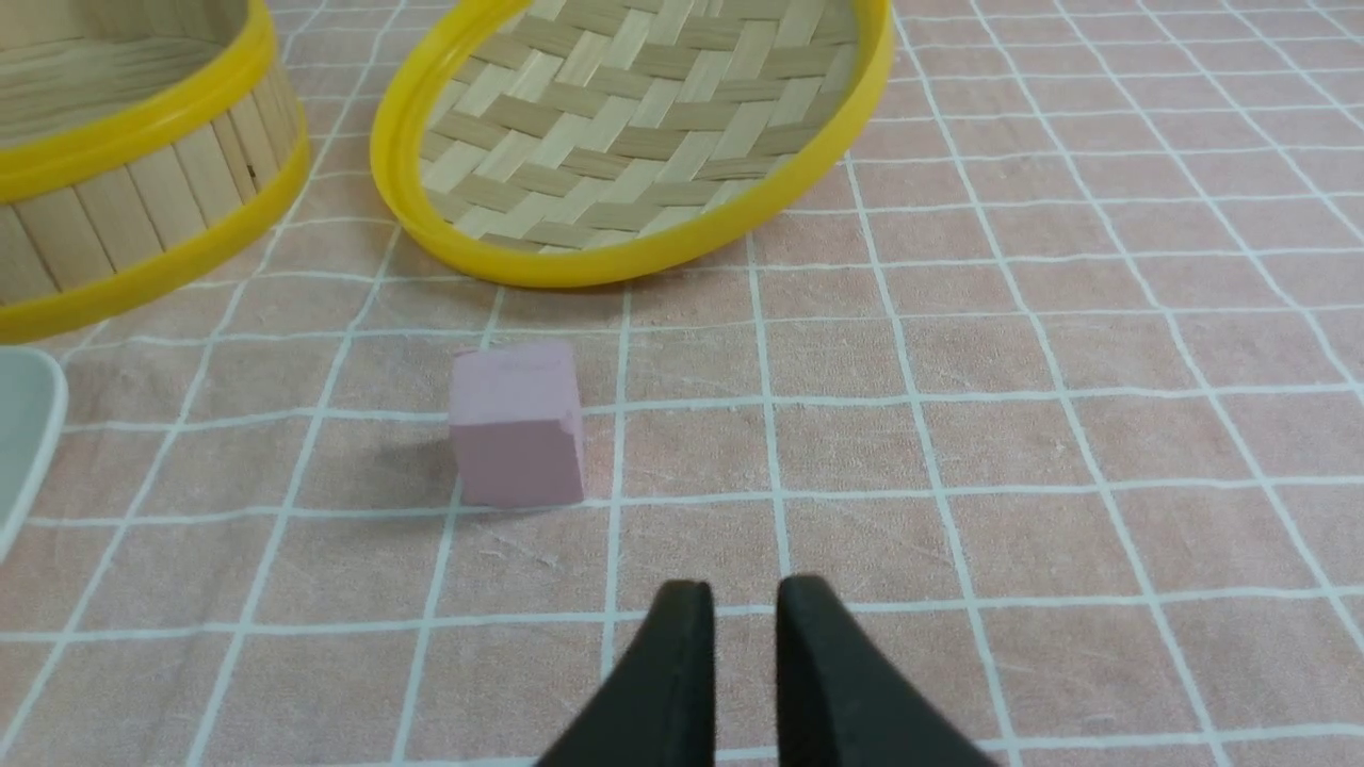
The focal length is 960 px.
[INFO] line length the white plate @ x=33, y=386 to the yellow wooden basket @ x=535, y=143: 0.215 meters
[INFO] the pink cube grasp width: 0.036 meters
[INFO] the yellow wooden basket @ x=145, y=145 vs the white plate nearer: The white plate
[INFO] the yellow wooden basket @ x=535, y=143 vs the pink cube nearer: The pink cube
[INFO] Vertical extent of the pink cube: 0.035 meters
